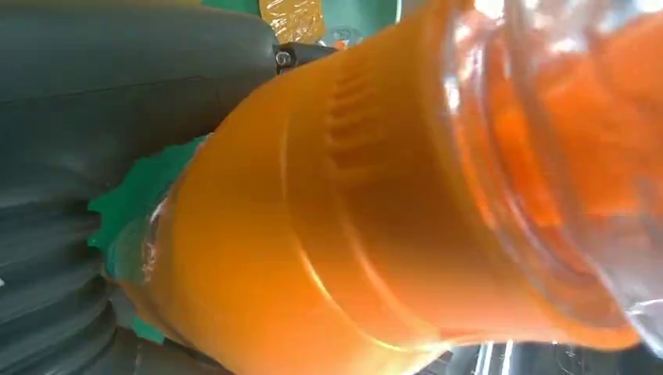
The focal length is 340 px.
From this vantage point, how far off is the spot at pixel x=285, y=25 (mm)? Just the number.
399

